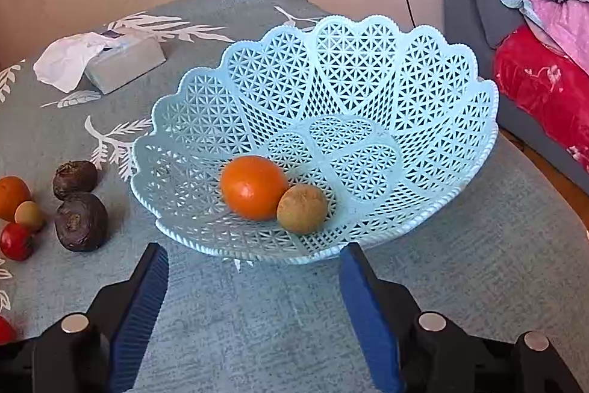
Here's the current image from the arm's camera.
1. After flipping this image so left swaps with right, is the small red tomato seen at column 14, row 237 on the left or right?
right
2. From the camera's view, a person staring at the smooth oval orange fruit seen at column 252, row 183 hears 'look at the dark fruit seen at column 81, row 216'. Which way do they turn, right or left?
left
